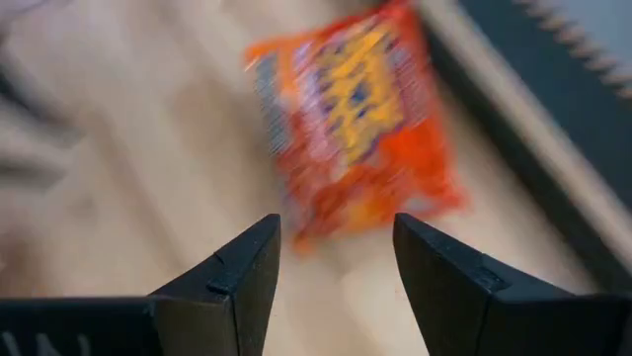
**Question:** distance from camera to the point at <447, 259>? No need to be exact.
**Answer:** roughly 0.07 m

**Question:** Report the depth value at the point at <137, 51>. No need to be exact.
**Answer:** roughly 0.26 m

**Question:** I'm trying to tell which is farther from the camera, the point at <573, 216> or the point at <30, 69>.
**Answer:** the point at <30, 69>

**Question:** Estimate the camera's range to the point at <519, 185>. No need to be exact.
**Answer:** roughly 0.22 m

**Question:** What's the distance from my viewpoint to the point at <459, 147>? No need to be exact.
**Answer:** roughly 0.22 m

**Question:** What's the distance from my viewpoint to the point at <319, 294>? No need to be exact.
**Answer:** roughly 0.22 m

